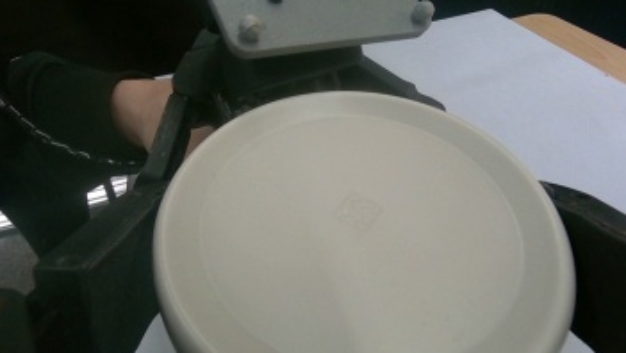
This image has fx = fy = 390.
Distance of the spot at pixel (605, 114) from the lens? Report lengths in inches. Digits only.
14.3
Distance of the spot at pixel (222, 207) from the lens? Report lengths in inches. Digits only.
3.0
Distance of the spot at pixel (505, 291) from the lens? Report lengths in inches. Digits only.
2.6
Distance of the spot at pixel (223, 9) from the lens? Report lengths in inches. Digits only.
4.1
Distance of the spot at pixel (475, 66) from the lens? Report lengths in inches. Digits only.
17.1
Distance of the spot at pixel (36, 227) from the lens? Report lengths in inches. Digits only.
16.7
